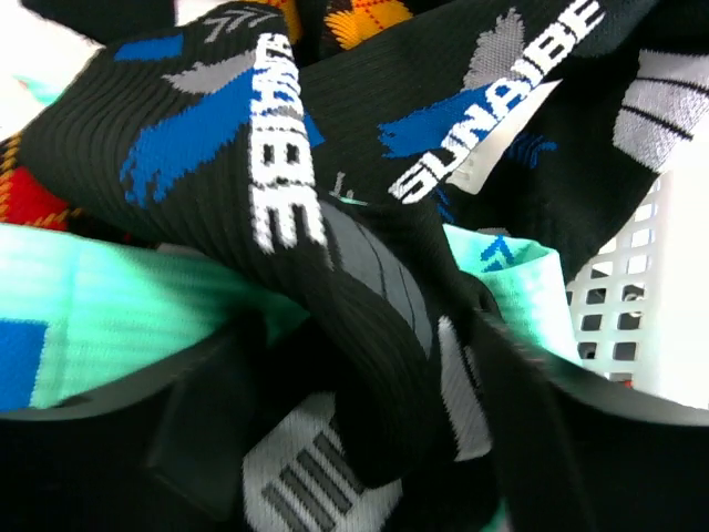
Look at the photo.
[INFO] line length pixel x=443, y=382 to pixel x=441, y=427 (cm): 1.3
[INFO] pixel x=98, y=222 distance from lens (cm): 12.6
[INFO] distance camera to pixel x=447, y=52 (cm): 17.4
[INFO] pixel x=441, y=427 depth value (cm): 12.4
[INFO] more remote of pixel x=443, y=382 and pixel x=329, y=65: pixel x=329, y=65
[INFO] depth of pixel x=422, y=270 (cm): 13.2
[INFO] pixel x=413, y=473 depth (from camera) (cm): 13.4
